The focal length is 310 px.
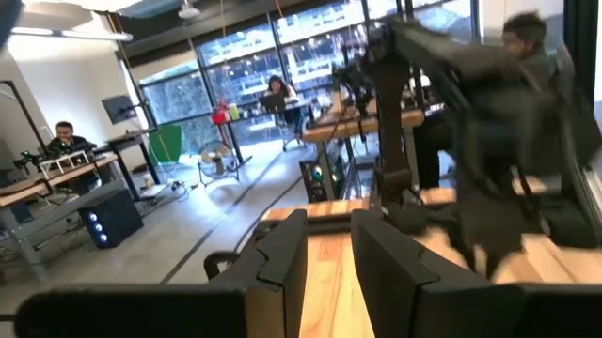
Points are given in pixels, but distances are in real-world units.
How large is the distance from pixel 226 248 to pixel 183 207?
56.51 inches

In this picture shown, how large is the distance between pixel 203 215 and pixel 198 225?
0.245m

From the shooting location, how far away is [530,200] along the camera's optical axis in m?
0.287

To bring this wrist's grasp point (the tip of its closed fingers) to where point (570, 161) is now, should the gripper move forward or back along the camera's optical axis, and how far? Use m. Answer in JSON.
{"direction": "forward", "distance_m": 0.135}

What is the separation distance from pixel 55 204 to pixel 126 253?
3.643 ft

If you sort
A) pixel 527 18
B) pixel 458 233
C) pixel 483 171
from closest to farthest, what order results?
pixel 483 171 → pixel 458 233 → pixel 527 18

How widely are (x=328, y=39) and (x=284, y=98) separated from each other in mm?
1098

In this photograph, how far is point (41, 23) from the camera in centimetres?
376.9

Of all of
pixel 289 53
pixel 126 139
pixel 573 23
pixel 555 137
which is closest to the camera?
pixel 555 137

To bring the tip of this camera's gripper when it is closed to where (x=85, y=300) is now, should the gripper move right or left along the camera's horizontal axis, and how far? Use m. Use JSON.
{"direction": "left", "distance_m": 0.036}

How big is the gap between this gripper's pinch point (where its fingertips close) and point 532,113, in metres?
0.232

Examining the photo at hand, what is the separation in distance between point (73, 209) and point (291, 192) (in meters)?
2.216

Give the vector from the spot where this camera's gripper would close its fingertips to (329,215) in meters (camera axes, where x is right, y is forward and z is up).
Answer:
(0.064, 0.729, -0.101)

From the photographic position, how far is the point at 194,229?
10.020 ft

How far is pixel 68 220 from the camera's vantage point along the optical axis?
3400 mm

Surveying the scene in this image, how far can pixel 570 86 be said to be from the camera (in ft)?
0.784

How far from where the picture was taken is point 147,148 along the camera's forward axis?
4.365 m

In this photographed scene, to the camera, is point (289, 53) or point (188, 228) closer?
point (188, 228)

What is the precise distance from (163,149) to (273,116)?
1909 millimetres

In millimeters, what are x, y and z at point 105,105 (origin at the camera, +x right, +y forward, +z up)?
(-2376, 3640, 802)

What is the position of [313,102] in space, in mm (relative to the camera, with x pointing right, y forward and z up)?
(152, 4279, 973)

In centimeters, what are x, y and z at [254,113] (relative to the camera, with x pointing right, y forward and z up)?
(-69.8, 439.8, 85.1)

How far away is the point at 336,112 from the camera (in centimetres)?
239.5

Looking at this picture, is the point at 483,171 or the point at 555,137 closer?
the point at 555,137

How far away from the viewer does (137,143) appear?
4.113m

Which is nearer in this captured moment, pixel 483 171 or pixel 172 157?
pixel 483 171

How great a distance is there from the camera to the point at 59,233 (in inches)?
128.80
